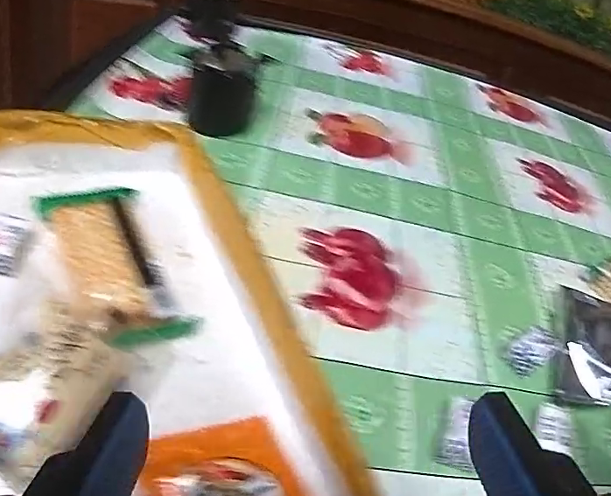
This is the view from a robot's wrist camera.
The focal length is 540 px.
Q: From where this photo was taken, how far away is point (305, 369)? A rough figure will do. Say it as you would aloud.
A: nine inches
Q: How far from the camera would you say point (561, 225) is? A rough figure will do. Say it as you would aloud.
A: seventeen inches
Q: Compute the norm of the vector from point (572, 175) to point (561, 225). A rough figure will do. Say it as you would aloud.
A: five inches
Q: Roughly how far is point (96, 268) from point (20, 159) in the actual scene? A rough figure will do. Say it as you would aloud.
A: four inches
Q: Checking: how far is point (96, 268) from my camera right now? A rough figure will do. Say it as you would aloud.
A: ten inches
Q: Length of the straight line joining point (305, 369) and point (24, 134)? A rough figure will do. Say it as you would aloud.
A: nine inches
